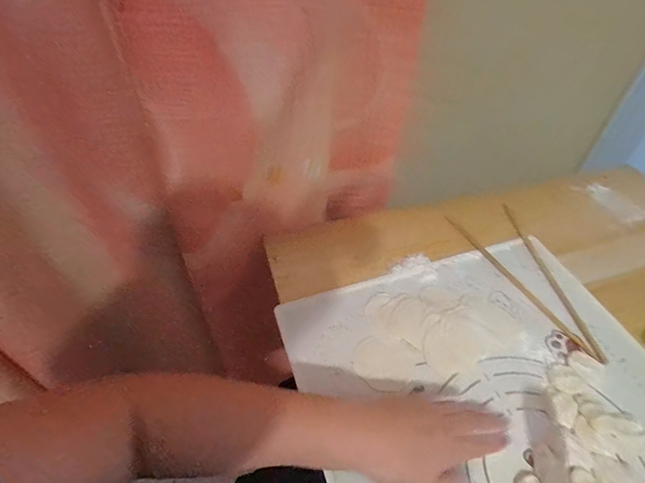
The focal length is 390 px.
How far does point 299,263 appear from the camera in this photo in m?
0.545

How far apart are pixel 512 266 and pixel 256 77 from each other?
41.4 centimetres

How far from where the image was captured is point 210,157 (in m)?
0.415

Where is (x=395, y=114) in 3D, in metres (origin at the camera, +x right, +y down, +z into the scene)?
(0.112, -0.195, 0.589)

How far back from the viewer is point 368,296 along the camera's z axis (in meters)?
0.487

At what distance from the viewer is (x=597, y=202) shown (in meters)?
0.638

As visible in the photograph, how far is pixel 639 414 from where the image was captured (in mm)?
401

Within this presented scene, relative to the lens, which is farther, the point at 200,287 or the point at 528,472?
the point at 200,287

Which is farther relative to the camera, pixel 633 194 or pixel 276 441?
pixel 633 194

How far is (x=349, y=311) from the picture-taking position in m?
0.470

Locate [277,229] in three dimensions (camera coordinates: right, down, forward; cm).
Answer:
(-6.5, -1.7, 55.6)

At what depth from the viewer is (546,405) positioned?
40.3 cm

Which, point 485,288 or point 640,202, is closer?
point 485,288

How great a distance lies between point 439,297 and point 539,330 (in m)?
0.124

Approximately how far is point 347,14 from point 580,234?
47.3 centimetres

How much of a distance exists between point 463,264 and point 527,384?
0.561 feet

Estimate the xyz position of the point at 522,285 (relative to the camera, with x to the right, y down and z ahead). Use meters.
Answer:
(0.270, 0.059, 0.514)

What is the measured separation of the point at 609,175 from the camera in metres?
0.698

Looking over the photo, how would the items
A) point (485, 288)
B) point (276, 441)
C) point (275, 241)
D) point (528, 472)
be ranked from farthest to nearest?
point (275, 241), point (485, 288), point (528, 472), point (276, 441)

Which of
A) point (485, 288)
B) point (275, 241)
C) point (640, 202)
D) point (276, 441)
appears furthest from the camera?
point (640, 202)

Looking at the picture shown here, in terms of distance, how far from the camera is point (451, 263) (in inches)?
21.03

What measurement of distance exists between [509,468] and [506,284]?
0.230m

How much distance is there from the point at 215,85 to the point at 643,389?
55.0cm
